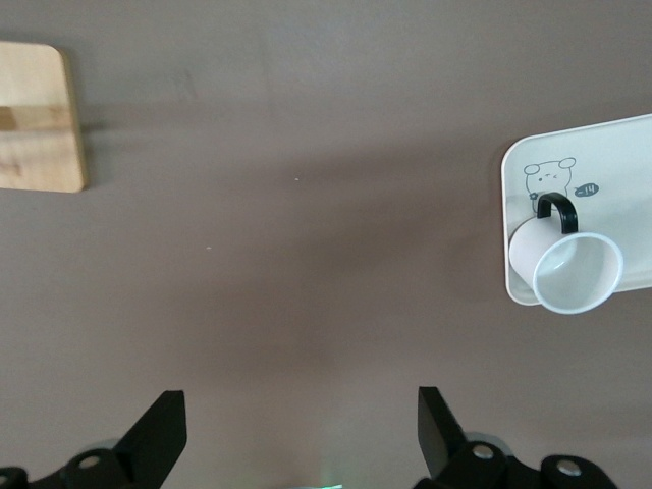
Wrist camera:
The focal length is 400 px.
Question: What's the depth of the cup @ 566,266 in this frame, in m?
Answer: 0.498

Question: In this picture, how far from the camera is point 306,357, in m?
Answer: 0.563

Question: How far away from the viewer does point 439,314 sit, in m?
Answer: 0.533

Question: What's the depth of point 541,46 in this frame, in m?
Answer: 0.415

Question: Where along the depth axis is point 348,199, counting from the camera, in m?
Answer: 0.479

Question: What's the z-distance of point 226,312 from the camera, in m?
Answer: 0.540

Question: distance camera point 197,194
Use m.
Answer: 0.482

